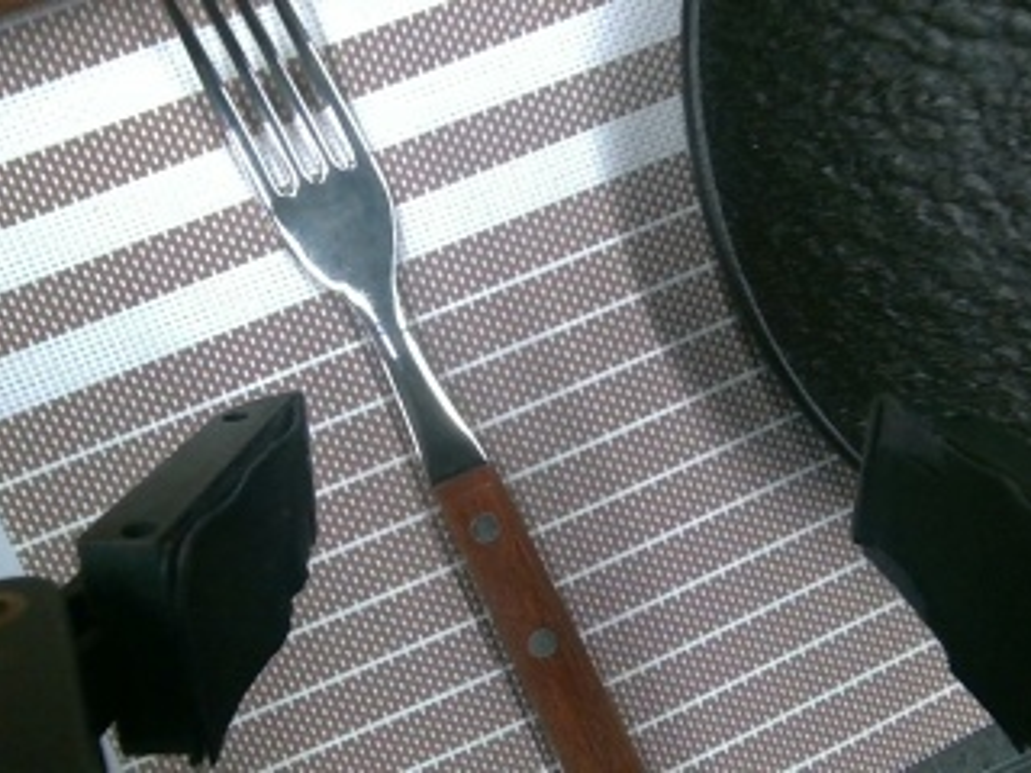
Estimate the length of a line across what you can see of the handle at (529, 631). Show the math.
Physical size: about 1.4 cm
Edges: (503, 644), (564, 614)
Apparent size = sqrt((564 - 503)^2 + (644 - 614)^2) = 68 px
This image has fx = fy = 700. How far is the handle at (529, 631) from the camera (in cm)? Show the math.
Distance = focal length * physical size / apparent size = 700 * 1.4 / 68 = 14.4 cm
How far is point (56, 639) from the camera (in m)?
0.06
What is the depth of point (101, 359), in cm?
13.9
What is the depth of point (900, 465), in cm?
8.7
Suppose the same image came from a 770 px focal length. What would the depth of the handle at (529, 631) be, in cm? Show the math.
Distance = focal length * physical size / apparent size = 770 * 1.4 / 68 = 15.9 cm
